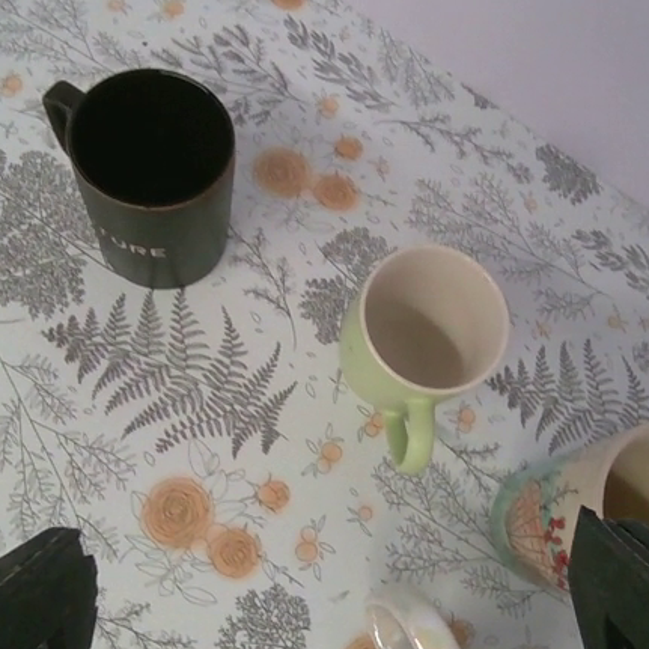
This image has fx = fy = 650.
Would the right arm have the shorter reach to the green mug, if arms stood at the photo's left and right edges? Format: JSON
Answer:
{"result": "yes"}
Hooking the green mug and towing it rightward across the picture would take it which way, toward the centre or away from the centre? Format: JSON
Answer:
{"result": "away from the centre"}
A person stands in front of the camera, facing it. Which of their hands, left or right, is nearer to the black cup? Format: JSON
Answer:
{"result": "right"}
